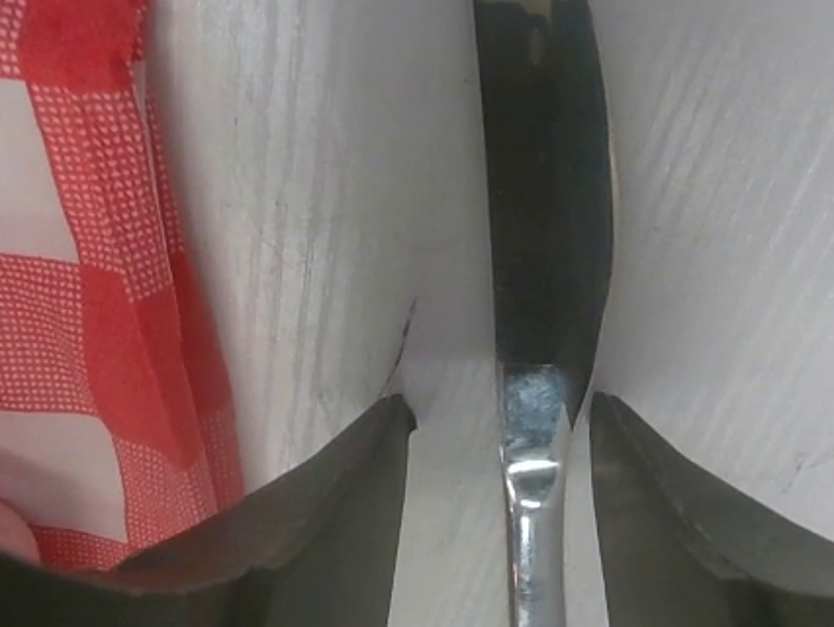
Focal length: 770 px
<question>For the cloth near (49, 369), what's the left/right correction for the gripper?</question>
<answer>For the cloth near (49, 369): 8.0 centimetres left.</answer>
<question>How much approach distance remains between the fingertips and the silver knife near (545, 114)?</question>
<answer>2.1 centimetres in the pointing direction.</answer>
